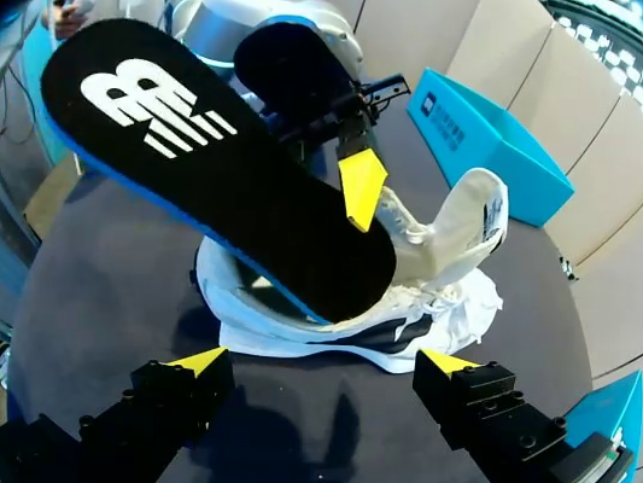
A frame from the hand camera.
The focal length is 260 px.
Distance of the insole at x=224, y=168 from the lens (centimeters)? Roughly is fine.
roughly 8 centimetres

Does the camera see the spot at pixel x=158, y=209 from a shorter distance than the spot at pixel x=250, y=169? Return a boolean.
false

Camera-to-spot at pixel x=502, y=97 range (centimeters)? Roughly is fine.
roughly 143 centimetres

